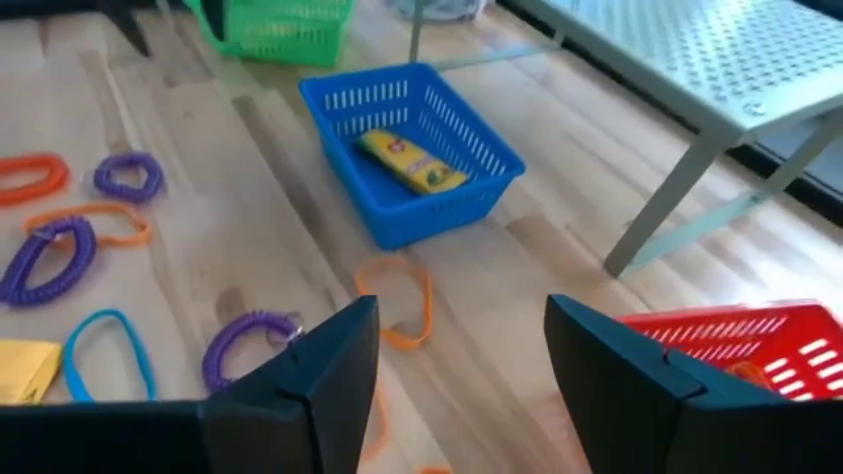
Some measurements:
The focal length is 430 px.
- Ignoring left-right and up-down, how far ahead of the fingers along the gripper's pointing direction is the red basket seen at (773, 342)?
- 12.5 cm
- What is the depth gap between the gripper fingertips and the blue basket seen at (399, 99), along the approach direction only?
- 29.9 cm
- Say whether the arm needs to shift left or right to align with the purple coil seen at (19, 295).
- left
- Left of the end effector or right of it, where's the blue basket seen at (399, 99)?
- left
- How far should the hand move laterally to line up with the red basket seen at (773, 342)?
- right by 20.0 cm
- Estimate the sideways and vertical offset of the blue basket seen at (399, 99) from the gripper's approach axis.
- left by 3.9 cm, up by 3.7 cm
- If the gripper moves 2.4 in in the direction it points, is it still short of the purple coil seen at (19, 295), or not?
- yep
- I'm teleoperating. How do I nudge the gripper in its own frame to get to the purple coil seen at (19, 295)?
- left by 24.5 cm, down by 6.0 cm, forward by 11.6 cm
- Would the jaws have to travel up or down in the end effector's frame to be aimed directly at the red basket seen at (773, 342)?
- down
